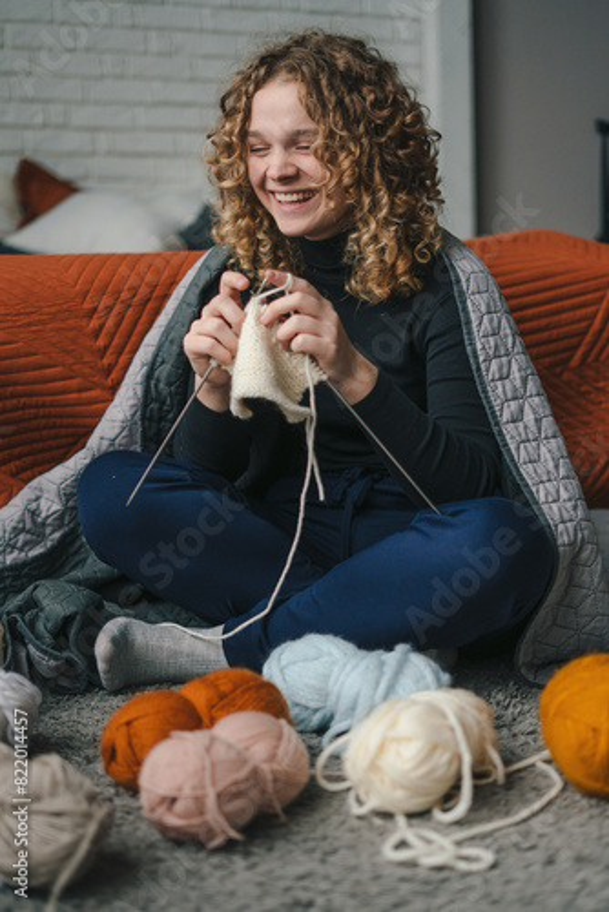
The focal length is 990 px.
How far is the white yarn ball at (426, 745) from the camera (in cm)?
82.1
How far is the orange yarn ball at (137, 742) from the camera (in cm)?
87.3
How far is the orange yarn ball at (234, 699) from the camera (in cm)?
90.6
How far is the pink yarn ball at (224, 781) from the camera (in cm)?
77.4
